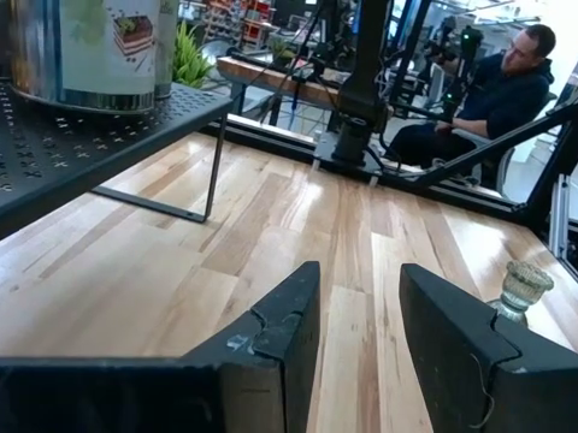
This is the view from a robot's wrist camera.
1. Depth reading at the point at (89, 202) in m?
0.440 m
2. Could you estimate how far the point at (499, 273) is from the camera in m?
0.499 m
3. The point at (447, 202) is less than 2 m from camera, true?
yes
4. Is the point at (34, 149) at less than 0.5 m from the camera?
yes
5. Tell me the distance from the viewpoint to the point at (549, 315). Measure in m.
0.431 m
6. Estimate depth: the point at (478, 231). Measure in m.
0.620 m
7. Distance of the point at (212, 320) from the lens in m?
0.321 m
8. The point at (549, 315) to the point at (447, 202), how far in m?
0.321 m
